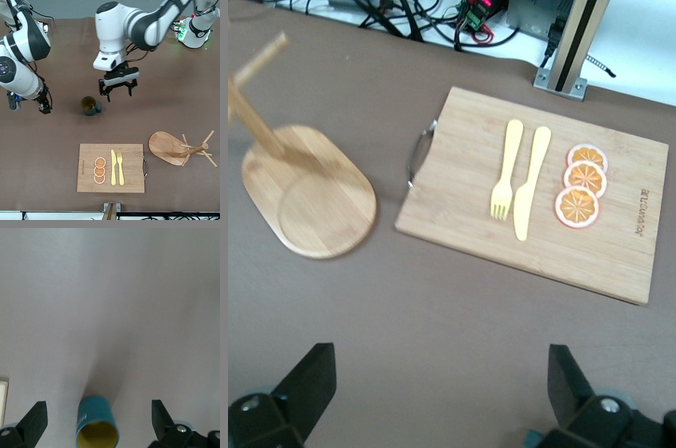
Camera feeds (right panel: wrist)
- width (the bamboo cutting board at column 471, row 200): 0.32 m
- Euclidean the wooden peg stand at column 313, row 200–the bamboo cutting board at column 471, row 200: 0.21 m
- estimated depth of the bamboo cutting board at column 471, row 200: 0.48 m
